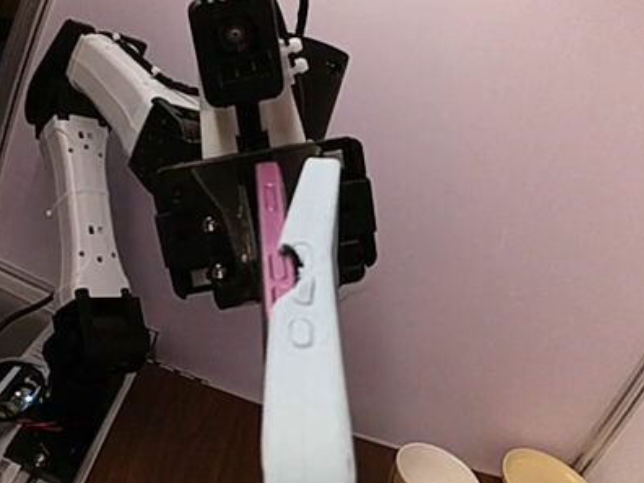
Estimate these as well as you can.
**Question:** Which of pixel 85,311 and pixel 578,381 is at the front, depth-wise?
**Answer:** Pixel 85,311

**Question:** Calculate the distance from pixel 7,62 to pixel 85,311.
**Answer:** Roughly 14.3 inches

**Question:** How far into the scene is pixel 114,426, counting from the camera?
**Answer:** Roughly 21.2 inches

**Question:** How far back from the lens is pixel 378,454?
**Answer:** Roughly 27.6 inches

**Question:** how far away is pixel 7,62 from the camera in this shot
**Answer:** Roughly 22.9 inches

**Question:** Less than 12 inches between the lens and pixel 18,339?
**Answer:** No

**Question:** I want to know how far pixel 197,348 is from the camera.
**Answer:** Roughly 27.8 inches

